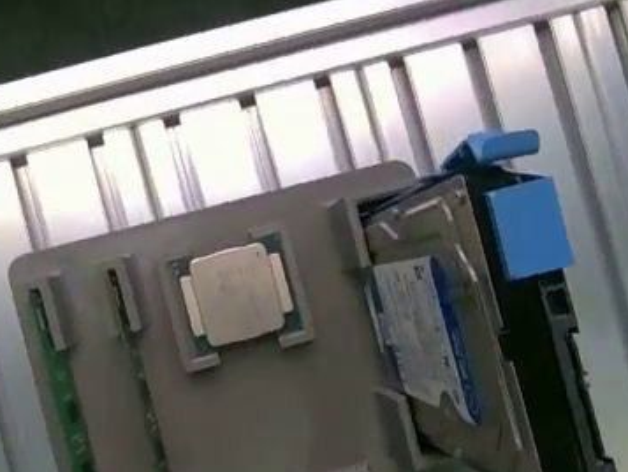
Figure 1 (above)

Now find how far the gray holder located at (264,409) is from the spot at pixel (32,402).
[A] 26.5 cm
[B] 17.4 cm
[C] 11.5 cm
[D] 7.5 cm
C
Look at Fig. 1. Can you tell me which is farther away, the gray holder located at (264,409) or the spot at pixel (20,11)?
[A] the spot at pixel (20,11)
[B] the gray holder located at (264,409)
A
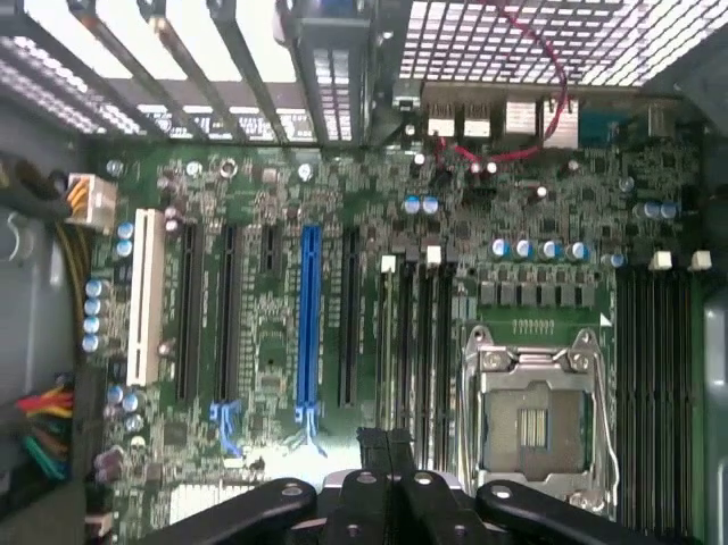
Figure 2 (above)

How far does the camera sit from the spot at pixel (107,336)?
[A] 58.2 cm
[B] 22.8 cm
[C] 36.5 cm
B
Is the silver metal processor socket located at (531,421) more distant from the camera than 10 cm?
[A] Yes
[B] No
A
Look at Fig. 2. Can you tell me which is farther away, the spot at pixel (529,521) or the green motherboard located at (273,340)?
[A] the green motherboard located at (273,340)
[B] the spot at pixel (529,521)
A
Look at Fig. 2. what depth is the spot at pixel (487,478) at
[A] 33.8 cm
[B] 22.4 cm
B
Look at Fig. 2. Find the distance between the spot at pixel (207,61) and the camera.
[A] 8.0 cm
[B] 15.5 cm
B
